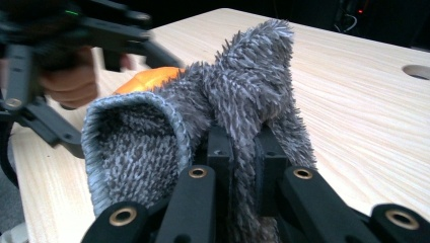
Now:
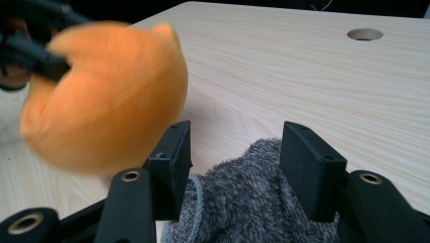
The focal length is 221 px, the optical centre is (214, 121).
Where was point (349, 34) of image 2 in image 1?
[404, 70]
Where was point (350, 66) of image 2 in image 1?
[412, 106]
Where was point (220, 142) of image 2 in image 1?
hidden
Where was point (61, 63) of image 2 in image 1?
moved
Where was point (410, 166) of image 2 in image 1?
out of view
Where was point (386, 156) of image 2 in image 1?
out of view
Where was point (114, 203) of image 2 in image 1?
on the gripper
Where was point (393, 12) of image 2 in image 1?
[417, 44]
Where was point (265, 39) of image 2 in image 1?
[313, 62]
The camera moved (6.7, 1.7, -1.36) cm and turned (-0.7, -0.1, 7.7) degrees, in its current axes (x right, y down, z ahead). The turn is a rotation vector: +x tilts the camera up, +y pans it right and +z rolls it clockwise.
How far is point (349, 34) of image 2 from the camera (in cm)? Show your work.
In image 1: (404, 70)
Lens distortion: small
Corrected for the turn = (404, 70) rotated by (0.7, 0.1, -7.7) degrees = (397, 42)
Disparity in x = 397 - 349 = 48 px
Pixels from centre = 397 - 214 = 183 px
Depth = (focal length * move right - pixels from centre * move ahead) / disparity = (221 * 6.7 - 183 * (-1.36)) / 48 = (1480.7 - (-248.88)) / 48 = 1729.58 / 48 = 36.0 cm
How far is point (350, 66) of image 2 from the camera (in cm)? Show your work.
In image 1: (412, 106)
Lens distortion: small
Corrected for the turn = (412, 106) rotated by (0.7, 0.1, -7.7) degrees = (409, 77)
Disparity in x = 409 - 350 = 59 px
Pixels from centre = 409 - 214 = 195 px
Depth = (focal length * move right - pixels from centre * move ahead) / disparity = (221 * 6.7 - 195 * (-1.36)) / 59 = (1480.7 - (-265.2)) / 59 = 1745.9 / 59 = 29.6 cm
